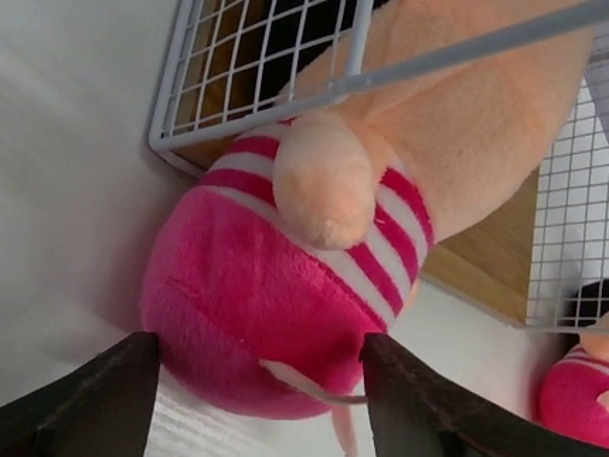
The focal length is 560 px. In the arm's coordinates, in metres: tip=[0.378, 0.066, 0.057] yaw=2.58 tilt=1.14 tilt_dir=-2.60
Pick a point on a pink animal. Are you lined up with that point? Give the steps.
Pink animal: at (606, 396)
Going straight down, the gripper lands at: (259, 341)
Offset right in the picture ≈ 0.321 m
Offset up in the picture ≈ -0.052 m
Picture right, in the arm's axes = (cos(yaw), sin(yaw)) = (cos(2.58), sin(2.58)) = (-0.846, 0.533)
Picture up, in the arm's axes = (-sin(yaw), cos(yaw)) = (-0.533, -0.846)
Move = offset right × picture right + offset up × picture up = 0.321 × (-0.846, 0.533) + (-0.052) × (-0.533, -0.846) = (-0.244, 0.215) m
New position = tip + move = (0.378, 0.066) + (-0.244, 0.215) = (0.134, 0.281) m
Distance to move = √((-0.244)² + 0.215²) = 0.325 m
Lined up (within 0.02 m)? 0.325 ≥ 0.02, so no
